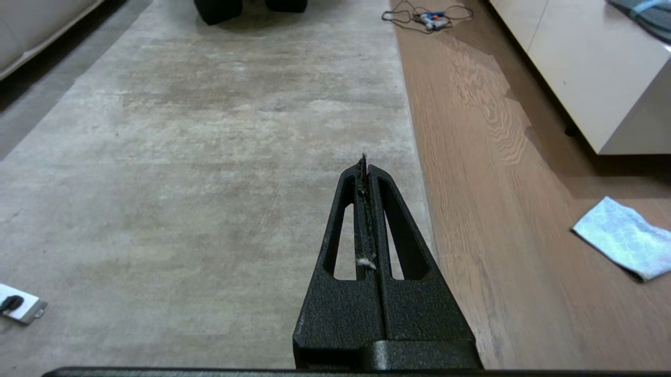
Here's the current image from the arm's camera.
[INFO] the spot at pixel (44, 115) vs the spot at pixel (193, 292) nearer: the spot at pixel (193, 292)
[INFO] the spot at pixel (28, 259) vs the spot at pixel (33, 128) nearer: the spot at pixel (28, 259)
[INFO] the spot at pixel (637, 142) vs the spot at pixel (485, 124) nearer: the spot at pixel (637, 142)
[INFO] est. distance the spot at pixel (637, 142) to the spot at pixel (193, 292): 1.2 m
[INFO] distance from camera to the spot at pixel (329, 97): 1.3 m
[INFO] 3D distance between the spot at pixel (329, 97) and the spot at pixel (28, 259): 1.1 m
